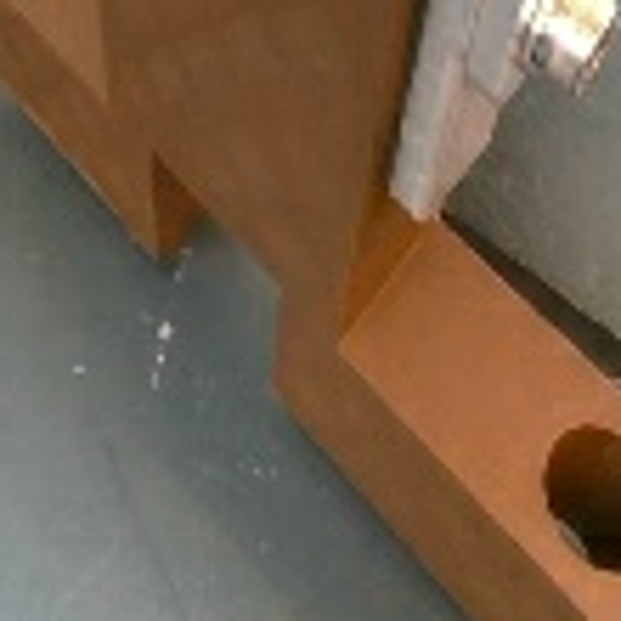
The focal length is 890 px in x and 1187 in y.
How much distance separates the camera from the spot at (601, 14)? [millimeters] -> Depth: 112 millimeters.
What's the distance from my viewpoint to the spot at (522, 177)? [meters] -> Maybe 0.207 meters.
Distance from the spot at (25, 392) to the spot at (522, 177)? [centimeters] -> I'd say 11.7 centimeters.
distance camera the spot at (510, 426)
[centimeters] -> Around 16.9 centimeters.
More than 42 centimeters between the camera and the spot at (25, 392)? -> no
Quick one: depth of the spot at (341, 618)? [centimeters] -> Somewhere near 17.7 centimeters.
